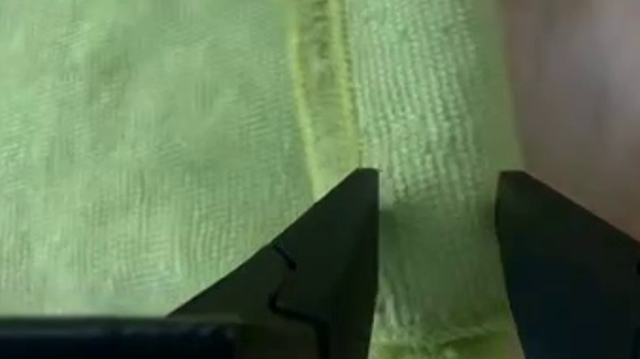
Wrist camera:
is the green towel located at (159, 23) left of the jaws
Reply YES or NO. YES
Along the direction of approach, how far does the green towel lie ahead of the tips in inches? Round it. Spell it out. two inches
